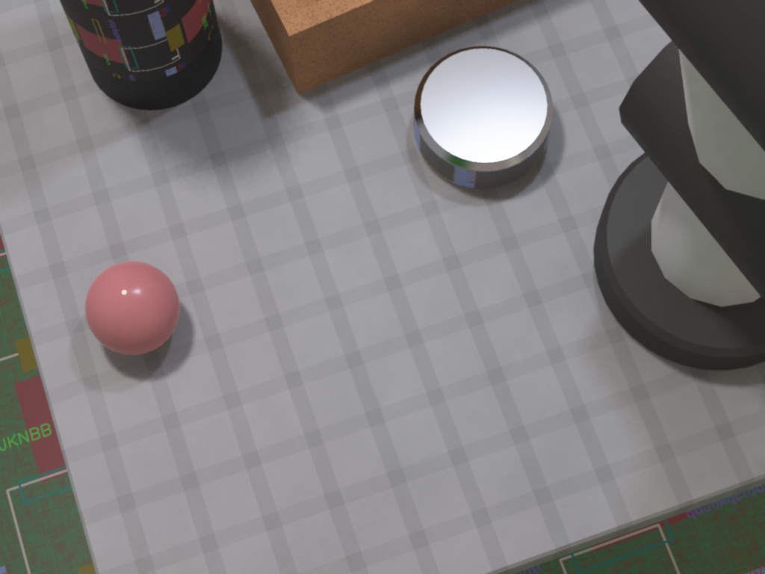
Input: Measure how far the surface at (683, 526) and the surface at (498, 71) are from each other. Report lengths in meters.
Output: 0.927
Input: How far is it from the surface at (181, 566) over to the can near (482, 116) (meters)?
Output: 0.321
Input: How far from the surface at (187, 69) is the ball near (132, 308) (meters)?
Output: 0.164
Input: what is distance of the can near (482, 116) to the camera
Report lengths in meters.
Output: 0.892
Input: Estimate the camera's range to the ball near (132, 308). Report lengths in meters.
Output: 0.834
